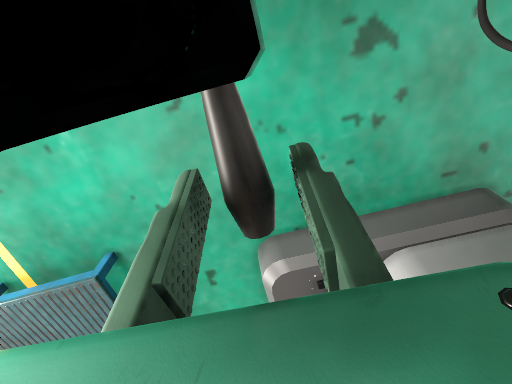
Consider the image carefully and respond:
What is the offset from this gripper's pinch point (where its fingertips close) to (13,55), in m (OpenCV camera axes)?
(-0.015, 0.004, -0.124)

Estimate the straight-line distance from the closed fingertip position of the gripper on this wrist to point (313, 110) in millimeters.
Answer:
837

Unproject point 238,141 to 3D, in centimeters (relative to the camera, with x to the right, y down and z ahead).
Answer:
(-0.7, -1.9, 9.6)

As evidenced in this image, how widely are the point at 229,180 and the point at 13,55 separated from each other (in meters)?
0.082

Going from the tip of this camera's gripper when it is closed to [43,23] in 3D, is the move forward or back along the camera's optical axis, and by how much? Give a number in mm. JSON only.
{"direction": "back", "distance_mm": 119}

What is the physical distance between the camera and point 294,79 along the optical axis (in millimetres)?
863

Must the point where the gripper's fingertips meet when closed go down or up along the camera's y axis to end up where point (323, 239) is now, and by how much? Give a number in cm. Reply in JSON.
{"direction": "down", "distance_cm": 2.8}

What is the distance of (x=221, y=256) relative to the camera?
117.1 centimetres

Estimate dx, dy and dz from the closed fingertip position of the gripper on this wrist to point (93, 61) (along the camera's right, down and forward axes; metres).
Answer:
(-0.014, 0.000, -0.115)

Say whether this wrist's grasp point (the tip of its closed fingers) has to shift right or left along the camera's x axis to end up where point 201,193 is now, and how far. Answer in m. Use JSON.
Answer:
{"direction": "left", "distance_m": 0.022}

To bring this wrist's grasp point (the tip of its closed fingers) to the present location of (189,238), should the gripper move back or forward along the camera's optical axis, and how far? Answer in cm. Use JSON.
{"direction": "back", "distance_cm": 4.2}

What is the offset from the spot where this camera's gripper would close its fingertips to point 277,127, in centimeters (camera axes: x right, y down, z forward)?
(8.2, -21.7, 78.4)

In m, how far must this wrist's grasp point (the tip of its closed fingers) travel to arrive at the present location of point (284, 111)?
0.813

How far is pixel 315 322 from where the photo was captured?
0.043 meters

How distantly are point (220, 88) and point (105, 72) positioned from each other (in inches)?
3.09

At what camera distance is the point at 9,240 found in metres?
1.085

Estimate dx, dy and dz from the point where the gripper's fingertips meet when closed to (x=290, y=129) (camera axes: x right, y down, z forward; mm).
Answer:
(129, -211, 790)

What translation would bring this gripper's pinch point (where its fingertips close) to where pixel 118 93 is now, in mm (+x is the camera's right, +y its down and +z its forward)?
(-12, 3, -113)

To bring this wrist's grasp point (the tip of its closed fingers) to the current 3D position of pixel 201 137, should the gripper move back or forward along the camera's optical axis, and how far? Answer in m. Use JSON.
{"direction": "forward", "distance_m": 0.788}
